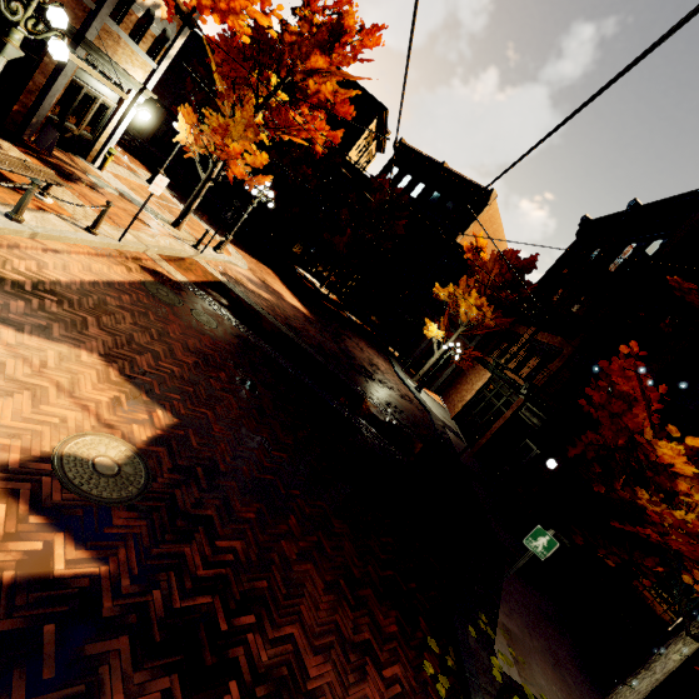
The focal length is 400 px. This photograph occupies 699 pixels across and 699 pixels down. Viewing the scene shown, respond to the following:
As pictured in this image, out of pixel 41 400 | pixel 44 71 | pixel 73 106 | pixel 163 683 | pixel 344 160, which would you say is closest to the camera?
pixel 163 683

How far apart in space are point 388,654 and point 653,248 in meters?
20.6

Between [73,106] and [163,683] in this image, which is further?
[73,106]

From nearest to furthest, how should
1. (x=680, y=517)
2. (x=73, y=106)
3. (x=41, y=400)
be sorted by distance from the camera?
(x=680, y=517) < (x=41, y=400) < (x=73, y=106)

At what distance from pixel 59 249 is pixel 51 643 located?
23.9 ft

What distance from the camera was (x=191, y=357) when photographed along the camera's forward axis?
7.99 m

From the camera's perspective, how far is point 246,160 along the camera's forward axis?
14.3 m

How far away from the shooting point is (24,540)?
3.38 meters

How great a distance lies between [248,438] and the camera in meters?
6.99

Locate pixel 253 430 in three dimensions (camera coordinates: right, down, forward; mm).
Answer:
(-1740, 1455, 7308)

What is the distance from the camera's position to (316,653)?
4.45 m

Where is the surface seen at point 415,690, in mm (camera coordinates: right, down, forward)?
(802, 4114, 4988)

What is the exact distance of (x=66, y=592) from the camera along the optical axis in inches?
130

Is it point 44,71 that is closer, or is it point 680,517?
point 680,517

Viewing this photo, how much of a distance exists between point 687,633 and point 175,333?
9.19 m

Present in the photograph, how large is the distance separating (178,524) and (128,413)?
1768 millimetres

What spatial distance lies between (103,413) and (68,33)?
1198cm

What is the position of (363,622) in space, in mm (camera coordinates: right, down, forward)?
(178, 3514, 5311)

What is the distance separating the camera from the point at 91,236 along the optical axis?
9018 millimetres

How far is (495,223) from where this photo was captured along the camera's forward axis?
1336 inches

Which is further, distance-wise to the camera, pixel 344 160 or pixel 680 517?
pixel 344 160

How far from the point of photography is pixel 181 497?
16.1ft

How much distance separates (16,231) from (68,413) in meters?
4.51
